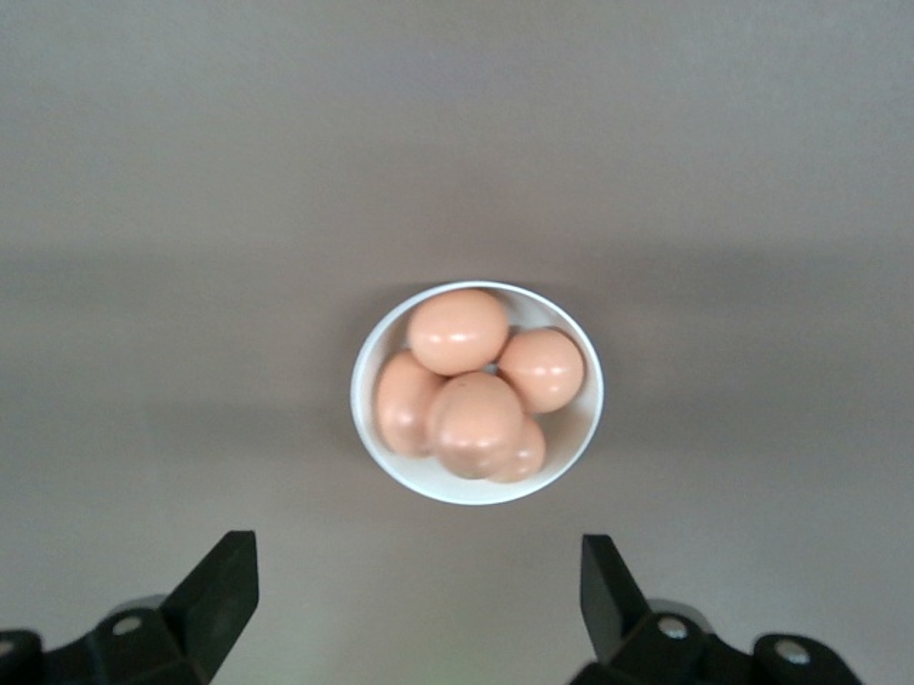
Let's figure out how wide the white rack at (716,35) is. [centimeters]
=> This photo doesn't show any white rack.
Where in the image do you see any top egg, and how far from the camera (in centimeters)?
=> (459,331), 24.6 cm
